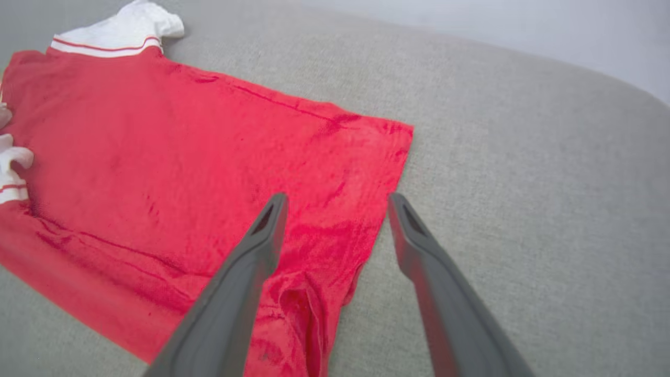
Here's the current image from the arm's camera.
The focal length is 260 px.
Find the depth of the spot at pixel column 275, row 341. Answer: 17cm
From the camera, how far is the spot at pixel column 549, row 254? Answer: 18cm
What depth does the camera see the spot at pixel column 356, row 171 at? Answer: 21cm
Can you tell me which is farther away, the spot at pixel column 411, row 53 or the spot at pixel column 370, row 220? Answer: the spot at pixel column 411, row 53
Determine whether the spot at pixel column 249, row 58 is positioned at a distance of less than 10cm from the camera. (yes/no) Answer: no
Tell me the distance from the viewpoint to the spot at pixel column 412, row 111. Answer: 24cm
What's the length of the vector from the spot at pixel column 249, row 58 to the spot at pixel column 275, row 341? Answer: 27cm
